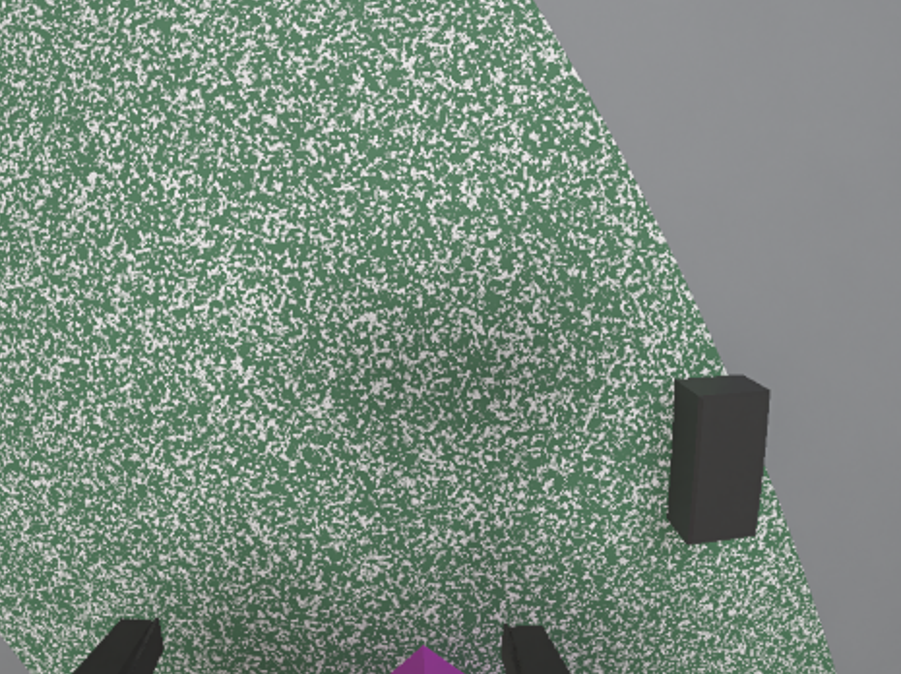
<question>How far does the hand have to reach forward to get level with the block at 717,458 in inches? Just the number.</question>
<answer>3</answer>
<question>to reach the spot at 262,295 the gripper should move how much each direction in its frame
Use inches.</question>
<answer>left: 1 / up: 2 / forward: 5</answer>
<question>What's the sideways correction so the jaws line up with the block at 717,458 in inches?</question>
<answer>right: 4</answer>
